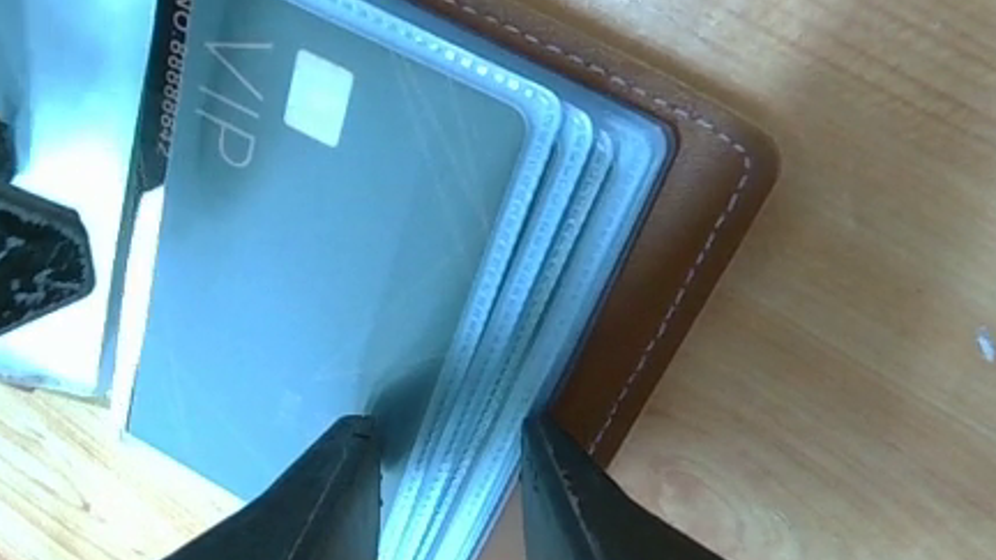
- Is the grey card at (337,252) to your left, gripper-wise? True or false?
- True.
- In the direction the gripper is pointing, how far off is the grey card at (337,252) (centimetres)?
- 1.4cm.
